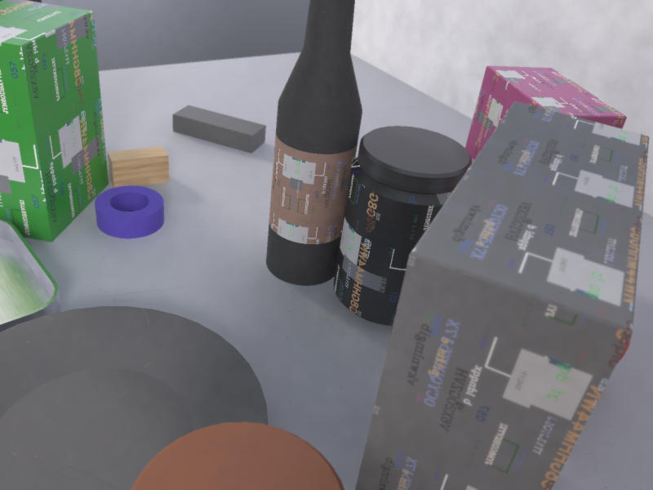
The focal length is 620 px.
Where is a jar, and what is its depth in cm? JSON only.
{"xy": [391, 212], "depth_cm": 40.7}
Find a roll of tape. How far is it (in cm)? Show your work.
Pixel: (130, 220)
Endpoints: (95, 211), (163, 211)
Size in the image = 163 - 95 = 68 px
True size ≈ 5.4 cm
Depth = focal length · true size / size in the image = 620 · 5.4 / 68 = 49.2 cm
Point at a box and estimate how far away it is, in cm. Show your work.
Pixel: (512, 310)
Endpoints: (401, 287), (629, 340)
Size in the image = √((629 - 401)² + (340 - 287)²) = 234 px
True size ≈ 6.0 cm
Depth = focal length · true size / size in the image = 620 · 6.0 / 234 = 15.9 cm
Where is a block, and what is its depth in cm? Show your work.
Pixel: (219, 128)
Endpoints: (172, 116), (264, 140)
Size in the image = √((264 - 172)² + (140 - 116)²) = 95 px
True size ≈ 10.4 cm
Depth = focal length · true size / size in the image = 620 · 10.4 / 95 = 67.9 cm
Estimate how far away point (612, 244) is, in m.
0.191
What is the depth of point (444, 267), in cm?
17.2
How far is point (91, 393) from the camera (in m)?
0.376
